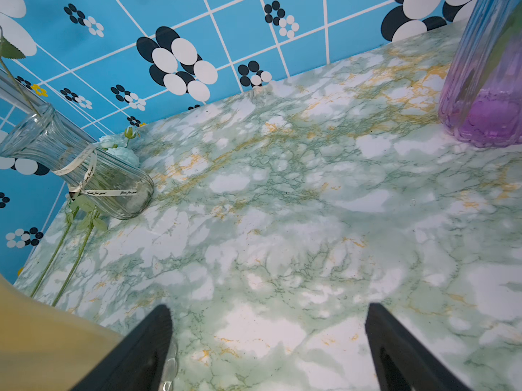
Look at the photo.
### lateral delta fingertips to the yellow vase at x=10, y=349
Left: 17.0 cm.

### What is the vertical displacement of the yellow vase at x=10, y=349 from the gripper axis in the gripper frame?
Down: 7.9 cm.

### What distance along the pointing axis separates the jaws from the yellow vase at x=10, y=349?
3.3 cm.

